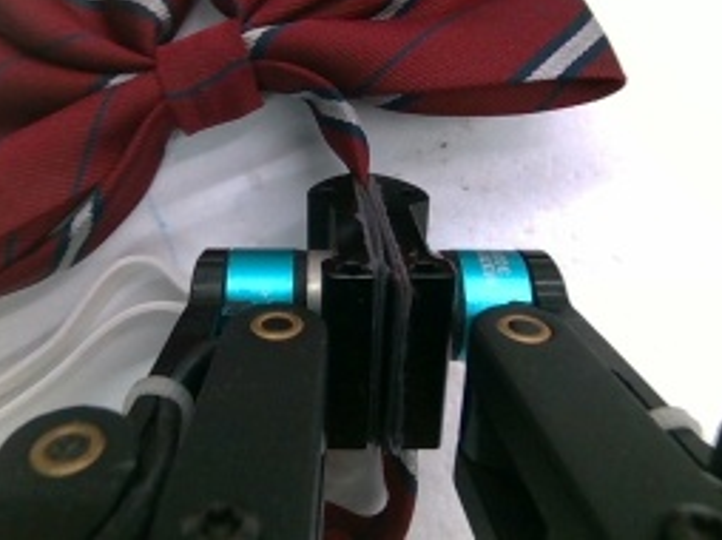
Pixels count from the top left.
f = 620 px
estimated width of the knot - 16mm
